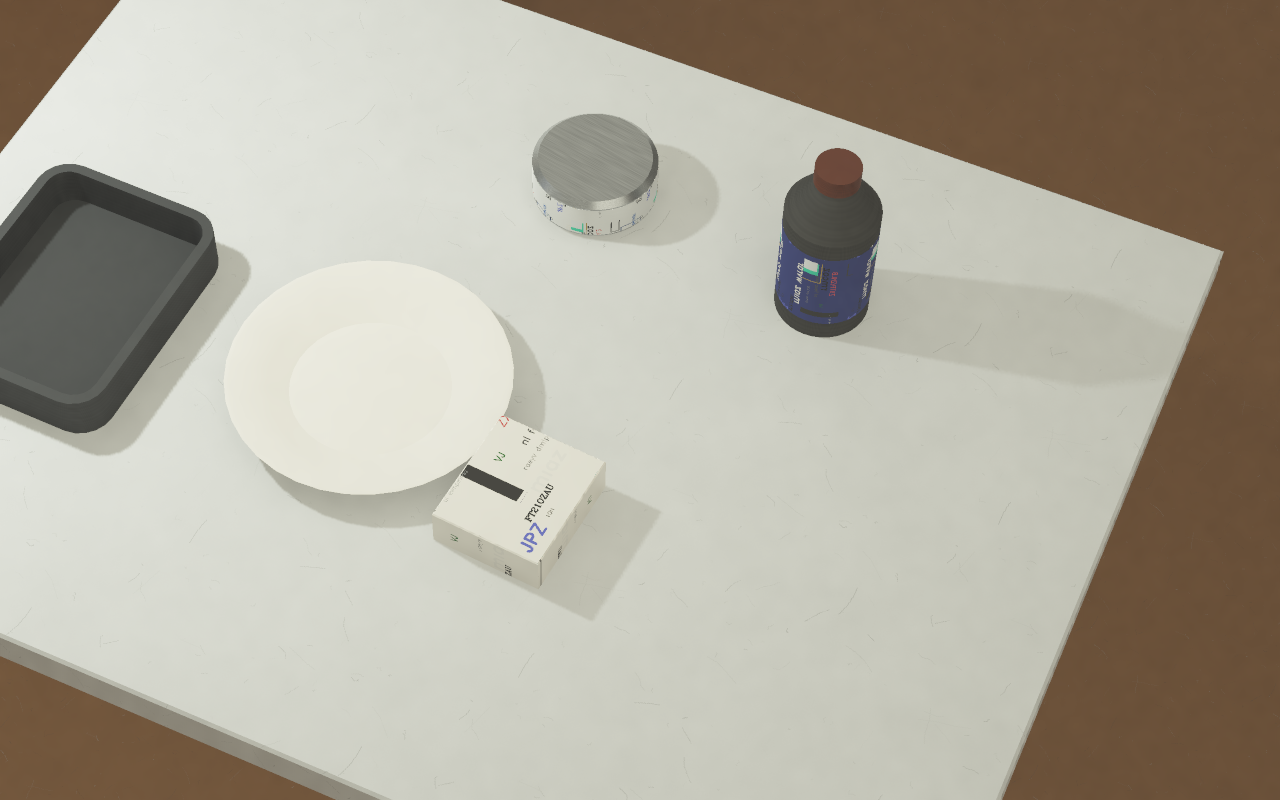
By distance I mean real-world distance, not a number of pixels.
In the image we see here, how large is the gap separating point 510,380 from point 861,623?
273 millimetres

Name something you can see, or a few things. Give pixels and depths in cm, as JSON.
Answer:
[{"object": "tray", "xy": [92, 292], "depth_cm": 171.8}, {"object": "plate", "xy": [368, 377], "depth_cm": 168.2}]

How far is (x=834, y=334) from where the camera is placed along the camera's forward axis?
171.3 centimetres

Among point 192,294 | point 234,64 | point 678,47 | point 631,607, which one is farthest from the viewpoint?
point 678,47

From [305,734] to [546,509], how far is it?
0.20m

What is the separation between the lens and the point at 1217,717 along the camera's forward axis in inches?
103.26

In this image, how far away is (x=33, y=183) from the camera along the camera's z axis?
173.2 centimetres

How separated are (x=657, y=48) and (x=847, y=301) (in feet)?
4.88

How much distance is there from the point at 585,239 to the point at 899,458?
0.27m

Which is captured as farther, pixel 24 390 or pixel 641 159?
pixel 641 159

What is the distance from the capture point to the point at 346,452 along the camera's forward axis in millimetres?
1648

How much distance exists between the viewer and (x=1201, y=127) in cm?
307.8

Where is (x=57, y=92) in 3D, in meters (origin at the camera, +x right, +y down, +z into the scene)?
(-0.404, -0.213, 1.821)

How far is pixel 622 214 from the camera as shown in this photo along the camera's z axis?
5.717ft

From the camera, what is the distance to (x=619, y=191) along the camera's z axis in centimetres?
173.7

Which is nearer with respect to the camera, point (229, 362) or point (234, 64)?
point (229, 362)

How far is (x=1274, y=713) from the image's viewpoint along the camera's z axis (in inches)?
103.43

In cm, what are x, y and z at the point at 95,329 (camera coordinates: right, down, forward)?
(-35.3, -4.6, 170.0)
